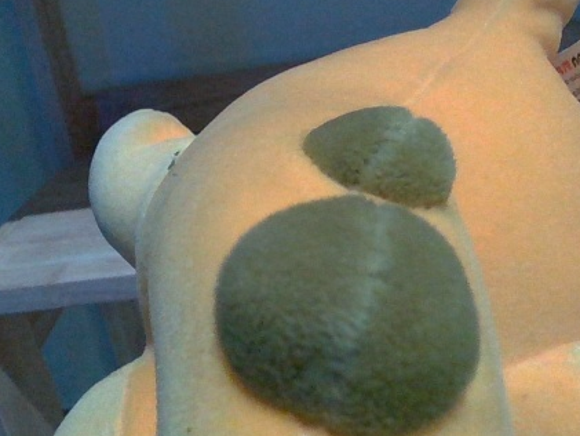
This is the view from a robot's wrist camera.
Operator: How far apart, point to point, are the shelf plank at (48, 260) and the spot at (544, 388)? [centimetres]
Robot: approx. 28.9 cm
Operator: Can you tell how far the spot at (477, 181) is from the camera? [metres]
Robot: approx. 0.109 m
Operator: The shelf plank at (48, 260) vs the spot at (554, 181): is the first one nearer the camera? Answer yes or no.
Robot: no
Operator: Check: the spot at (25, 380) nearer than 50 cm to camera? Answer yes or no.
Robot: yes
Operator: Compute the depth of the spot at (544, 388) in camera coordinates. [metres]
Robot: approx. 0.105 m
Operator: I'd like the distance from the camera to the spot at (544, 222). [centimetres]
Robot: approx. 11.5 cm
